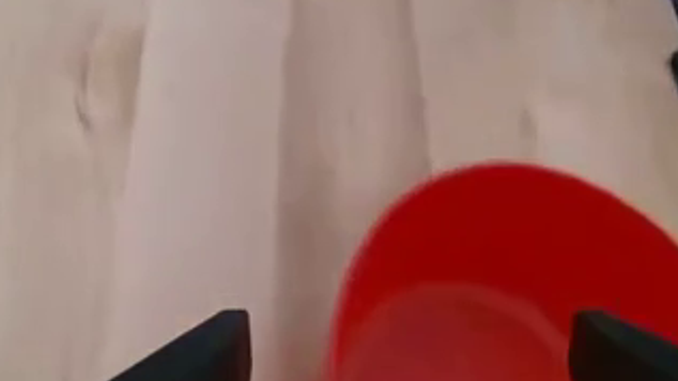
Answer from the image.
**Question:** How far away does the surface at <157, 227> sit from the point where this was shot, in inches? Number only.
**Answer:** 6.8

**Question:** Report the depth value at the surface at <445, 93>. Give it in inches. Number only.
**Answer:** 9.3

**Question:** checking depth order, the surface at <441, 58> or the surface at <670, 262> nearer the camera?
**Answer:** surface at <670, 262>

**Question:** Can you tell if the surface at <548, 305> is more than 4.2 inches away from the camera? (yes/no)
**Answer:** Yes

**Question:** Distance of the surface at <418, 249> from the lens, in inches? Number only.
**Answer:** 6.9

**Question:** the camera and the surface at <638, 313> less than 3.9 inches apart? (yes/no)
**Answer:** No

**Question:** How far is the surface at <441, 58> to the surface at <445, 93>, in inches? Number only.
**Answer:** 0.6

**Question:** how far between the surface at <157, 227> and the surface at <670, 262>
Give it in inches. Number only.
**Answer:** 5.2

